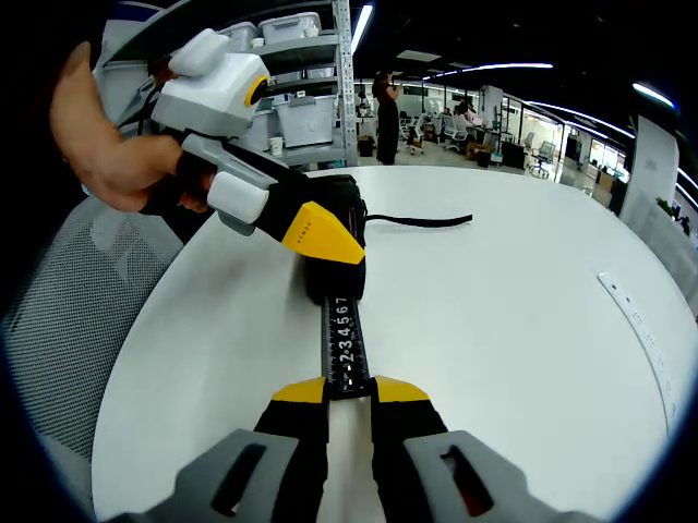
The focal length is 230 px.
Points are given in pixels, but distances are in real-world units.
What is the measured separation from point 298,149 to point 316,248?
106.8 centimetres

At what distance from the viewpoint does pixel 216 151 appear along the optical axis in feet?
0.360

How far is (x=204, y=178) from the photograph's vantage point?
0.109 m

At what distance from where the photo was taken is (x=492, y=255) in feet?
0.724

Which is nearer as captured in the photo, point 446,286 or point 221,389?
point 221,389

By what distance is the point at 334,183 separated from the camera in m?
0.156

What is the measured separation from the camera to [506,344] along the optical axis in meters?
0.137

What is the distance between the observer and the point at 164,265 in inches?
10.03

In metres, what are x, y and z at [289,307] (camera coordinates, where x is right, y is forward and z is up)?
(-0.051, 0.182, -0.031)

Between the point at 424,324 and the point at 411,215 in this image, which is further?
the point at 411,215

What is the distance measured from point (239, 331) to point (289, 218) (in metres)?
0.102

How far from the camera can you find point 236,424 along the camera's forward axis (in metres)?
0.105

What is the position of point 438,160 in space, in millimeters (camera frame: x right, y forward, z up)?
(1460, 3411, 1841)

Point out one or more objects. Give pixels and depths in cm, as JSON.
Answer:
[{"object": "short exposed blade", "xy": [343, 332], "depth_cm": 14.2}]

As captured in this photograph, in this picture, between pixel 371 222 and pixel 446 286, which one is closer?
pixel 446 286

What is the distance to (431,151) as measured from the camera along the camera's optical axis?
3.932 meters

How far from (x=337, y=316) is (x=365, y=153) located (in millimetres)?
4095

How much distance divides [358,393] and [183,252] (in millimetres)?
306
